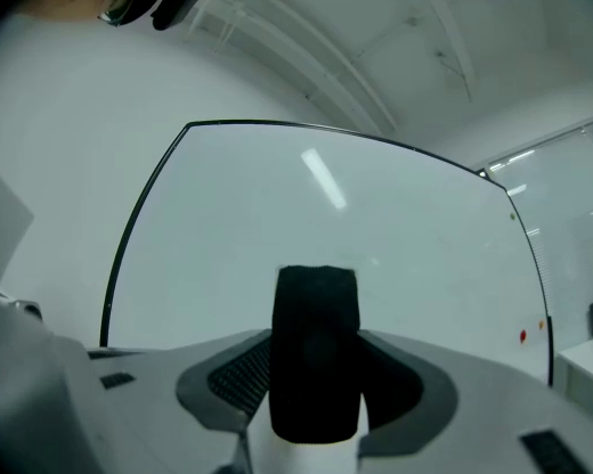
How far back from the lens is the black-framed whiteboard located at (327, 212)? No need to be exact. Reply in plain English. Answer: The range from the camera to the black-framed whiteboard located at (327, 212) is 28 centimetres.
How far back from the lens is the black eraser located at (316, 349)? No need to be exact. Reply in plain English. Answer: The range from the camera to the black eraser located at (316, 349) is 9 centimetres.
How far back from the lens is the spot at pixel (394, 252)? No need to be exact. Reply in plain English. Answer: The range from the camera to the spot at pixel (394, 252) is 26 centimetres.
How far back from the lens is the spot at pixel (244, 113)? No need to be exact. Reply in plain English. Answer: The range from the camera to the spot at pixel (244, 113) is 99 centimetres.
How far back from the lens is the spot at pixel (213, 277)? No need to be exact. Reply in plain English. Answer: The range from the camera to the spot at pixel (213, 277) is 23 centimetres.
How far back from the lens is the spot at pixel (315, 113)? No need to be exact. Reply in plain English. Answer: The range from the camera to the spot at pixel (315, 113) is 172 centimetres.
